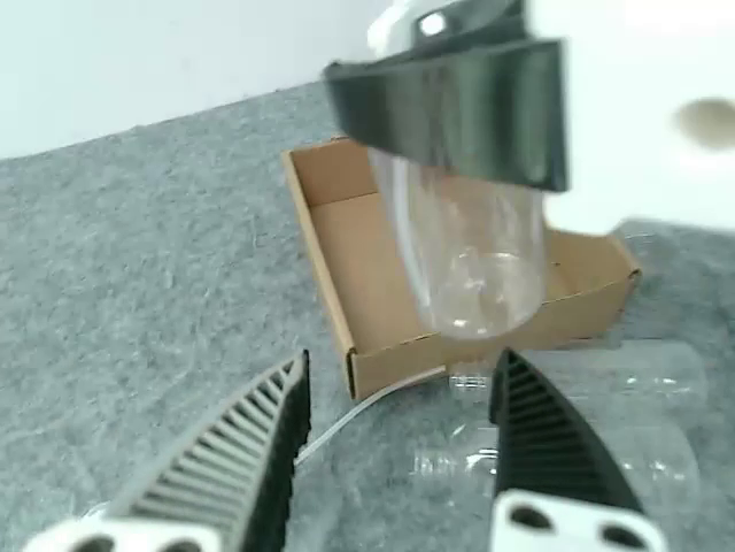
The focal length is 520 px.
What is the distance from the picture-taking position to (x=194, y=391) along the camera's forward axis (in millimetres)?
305

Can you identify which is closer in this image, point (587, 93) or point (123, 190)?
point (587, 93)

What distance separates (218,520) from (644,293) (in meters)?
0.264

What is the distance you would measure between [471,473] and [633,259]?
13.8 centimetres

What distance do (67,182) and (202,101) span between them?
0.159 metres

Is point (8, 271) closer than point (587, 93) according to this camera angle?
No

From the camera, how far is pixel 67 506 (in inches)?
10.71

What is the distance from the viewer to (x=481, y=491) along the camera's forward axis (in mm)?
231

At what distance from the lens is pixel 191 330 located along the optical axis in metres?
0.342

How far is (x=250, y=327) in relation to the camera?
333mm

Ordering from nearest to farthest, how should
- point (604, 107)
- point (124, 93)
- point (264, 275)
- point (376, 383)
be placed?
1. point (604, 107)
2. point (376, 383)
3. point (264, 275)
4. point (124, 93)

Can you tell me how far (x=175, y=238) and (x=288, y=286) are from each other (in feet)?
0.372

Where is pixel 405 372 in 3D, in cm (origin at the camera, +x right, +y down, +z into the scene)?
(2.0, 4.7, 26.6)

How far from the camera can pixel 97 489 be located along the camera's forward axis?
0.275m

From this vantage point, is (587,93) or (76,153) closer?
(587,93)

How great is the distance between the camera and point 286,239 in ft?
1.278

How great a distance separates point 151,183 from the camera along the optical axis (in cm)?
45.0

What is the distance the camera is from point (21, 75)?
46.4cm

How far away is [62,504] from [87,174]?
0.300m

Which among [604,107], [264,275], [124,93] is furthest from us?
[124,93]

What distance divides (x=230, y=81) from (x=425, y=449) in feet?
1.465

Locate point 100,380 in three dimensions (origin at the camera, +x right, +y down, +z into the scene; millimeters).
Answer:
(-167, 62, 327)

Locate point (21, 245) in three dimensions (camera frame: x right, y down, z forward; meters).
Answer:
(-0.276, -0.029, 0.415)
